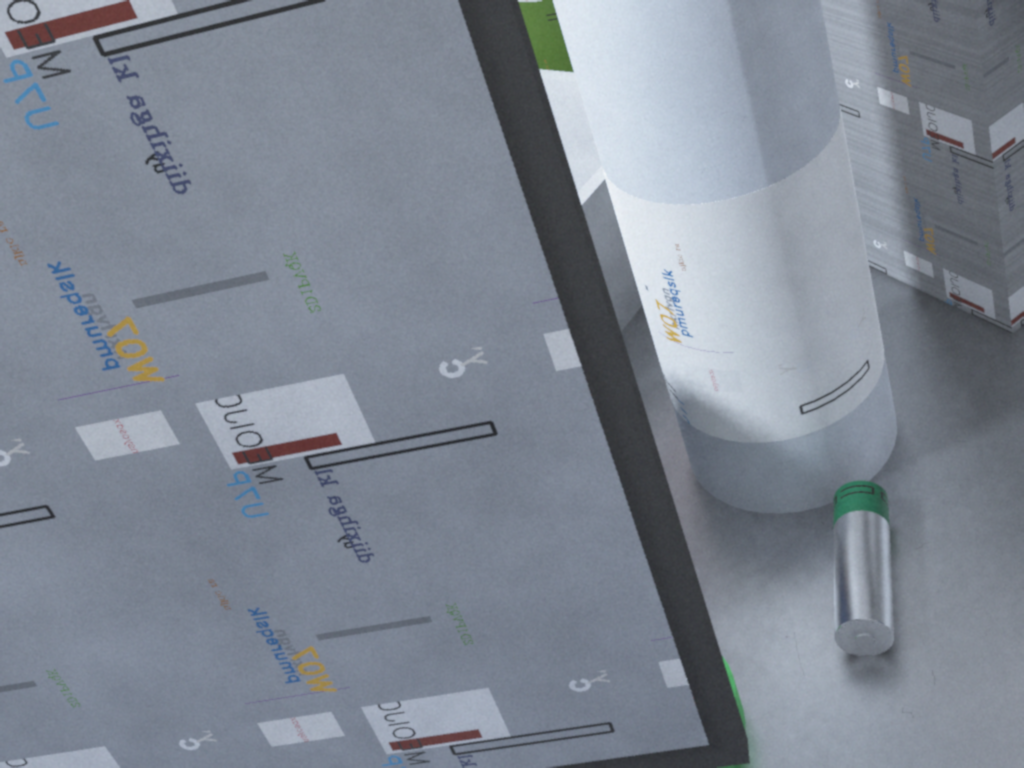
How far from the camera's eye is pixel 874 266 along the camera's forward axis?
0.747 m

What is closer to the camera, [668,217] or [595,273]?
[595,273]

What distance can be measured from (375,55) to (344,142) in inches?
0.80

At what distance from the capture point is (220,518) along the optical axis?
379 millimetres

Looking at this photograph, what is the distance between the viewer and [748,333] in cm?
58.9

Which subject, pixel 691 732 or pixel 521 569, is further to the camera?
pixel 691 732

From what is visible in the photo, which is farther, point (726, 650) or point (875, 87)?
point (875, 87)

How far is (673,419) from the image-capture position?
71.0cm

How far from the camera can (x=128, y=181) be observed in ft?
1.044

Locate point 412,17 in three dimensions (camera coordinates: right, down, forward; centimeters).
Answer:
(-1.8, -6.7, 29.3)

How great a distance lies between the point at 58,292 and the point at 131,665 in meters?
0.121

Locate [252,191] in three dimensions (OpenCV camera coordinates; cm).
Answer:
(-5.1, -3.8, 31.9)

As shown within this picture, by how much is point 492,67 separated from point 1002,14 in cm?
36.5

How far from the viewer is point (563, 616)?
397mm

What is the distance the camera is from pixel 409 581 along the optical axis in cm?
39.1

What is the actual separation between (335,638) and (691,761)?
0.341 ft

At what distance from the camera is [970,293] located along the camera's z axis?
69.7 cm

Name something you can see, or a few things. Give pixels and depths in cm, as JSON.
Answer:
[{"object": "battery", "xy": [862, 569], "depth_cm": 58.8}]
